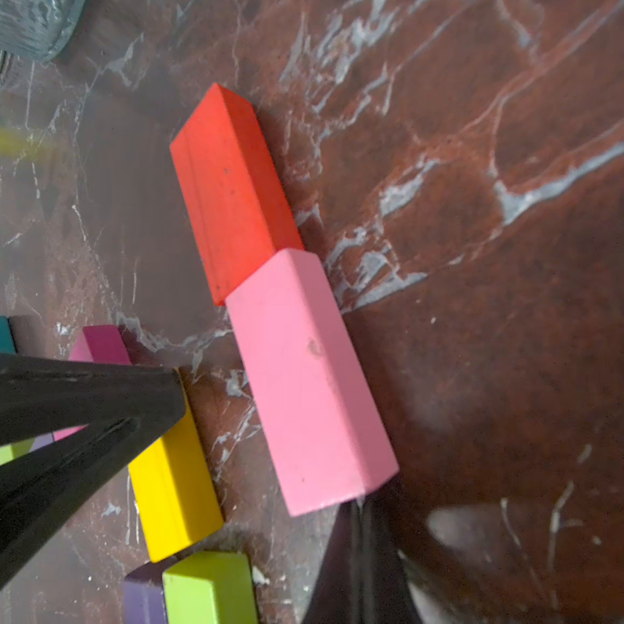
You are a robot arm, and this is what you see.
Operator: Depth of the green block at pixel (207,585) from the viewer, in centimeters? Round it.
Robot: Its depth is about 11 centimeters.
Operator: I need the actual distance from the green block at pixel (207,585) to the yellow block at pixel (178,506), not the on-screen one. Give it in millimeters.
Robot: That's roughly 25 millimeters.
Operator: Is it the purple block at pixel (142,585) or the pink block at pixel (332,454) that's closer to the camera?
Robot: The pink block is closer to the camera.
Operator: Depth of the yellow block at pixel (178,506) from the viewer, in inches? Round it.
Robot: Maybe 5 inches.
